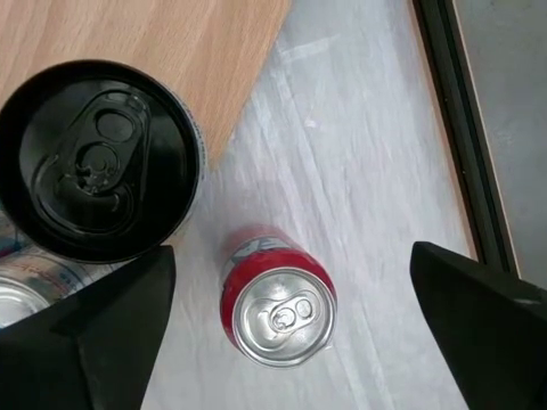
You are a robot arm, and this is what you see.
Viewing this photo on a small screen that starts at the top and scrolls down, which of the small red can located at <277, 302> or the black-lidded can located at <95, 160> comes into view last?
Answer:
The small red can
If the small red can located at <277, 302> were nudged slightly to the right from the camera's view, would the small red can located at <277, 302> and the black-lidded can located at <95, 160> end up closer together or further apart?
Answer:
Further apart
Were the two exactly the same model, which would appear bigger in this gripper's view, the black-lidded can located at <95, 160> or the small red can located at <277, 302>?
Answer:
The black-lidded can
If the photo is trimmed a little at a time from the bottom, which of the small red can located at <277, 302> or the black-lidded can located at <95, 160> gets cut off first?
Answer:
The small red can
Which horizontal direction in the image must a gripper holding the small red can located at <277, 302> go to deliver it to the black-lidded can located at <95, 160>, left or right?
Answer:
Left
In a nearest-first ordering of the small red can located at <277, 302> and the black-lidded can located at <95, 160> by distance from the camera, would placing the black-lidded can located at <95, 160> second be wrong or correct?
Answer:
Wrong
